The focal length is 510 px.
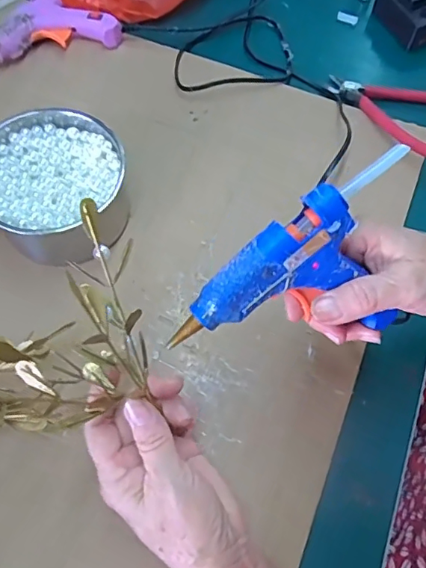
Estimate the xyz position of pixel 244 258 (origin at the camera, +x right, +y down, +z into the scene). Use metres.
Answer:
(0.017, -0.013, 0.272)

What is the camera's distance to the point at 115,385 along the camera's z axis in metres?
0.33

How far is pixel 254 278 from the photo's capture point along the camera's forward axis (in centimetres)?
27.2

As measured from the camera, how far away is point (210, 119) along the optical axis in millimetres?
514

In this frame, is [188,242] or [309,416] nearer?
[309,416]

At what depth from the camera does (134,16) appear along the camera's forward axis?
0.58 meters

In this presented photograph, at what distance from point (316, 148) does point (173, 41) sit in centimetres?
20.2

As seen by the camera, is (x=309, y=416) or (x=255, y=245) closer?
(x=255, y=245)

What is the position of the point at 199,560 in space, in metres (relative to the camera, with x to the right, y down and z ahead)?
(-0.007, 0.157, 0.290)

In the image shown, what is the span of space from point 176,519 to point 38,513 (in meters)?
0.13

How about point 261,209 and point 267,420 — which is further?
point 261,209

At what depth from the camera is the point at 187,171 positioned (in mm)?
494

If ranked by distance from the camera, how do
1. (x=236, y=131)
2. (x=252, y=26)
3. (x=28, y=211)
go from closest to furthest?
1. (x=28, y=211)
2. (x=236, y=131)
3. (x=252, y=26)

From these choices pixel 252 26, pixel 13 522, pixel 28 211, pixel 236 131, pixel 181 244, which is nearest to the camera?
pixel 13 522

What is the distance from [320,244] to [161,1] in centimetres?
43.4

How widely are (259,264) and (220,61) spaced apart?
0.36 metres

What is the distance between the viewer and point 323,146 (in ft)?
1.64

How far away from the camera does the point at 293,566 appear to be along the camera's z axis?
34.5cm

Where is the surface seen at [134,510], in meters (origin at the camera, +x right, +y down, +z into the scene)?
(-0.044, 0.129, 0.293)

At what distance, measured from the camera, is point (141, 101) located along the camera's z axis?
533 mm

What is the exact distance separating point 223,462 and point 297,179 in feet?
0.88

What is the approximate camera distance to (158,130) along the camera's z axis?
0.52m

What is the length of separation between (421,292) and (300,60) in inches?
14.74
